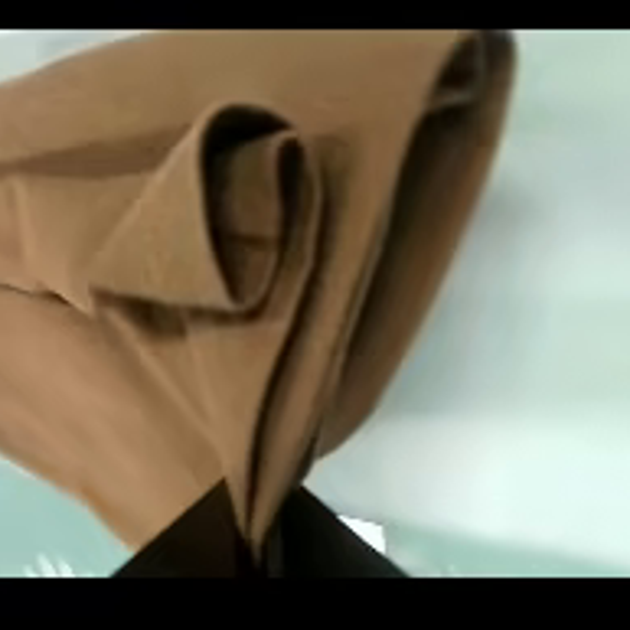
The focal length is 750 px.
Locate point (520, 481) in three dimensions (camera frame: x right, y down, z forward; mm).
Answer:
(58, 47, 215)

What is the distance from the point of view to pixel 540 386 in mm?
200

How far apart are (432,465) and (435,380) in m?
0.030

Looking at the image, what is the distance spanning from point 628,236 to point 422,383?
0.231 feet

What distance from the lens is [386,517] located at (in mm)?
248

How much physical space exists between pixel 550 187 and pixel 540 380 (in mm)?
50

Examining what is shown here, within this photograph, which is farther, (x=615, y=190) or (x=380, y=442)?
(x=380, y=442)

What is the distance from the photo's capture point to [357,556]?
0.456 feet

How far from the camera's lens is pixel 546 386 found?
7.83 inches

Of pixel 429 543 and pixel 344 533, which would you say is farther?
pixel 429 543

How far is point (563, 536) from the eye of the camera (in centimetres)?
21.5

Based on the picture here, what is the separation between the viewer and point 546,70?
173 millimetres

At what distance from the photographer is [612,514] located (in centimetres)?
20.3

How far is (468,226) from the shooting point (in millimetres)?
195

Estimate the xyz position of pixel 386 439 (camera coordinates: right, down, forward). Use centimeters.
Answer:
(2.2, 3.9, 23.6)

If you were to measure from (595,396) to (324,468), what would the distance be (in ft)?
0.319

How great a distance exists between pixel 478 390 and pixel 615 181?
66mm

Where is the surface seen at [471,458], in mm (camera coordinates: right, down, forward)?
(45, 42, 221)

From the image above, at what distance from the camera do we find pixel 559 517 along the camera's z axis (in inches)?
8.38

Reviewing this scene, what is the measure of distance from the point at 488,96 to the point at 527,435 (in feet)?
0.295
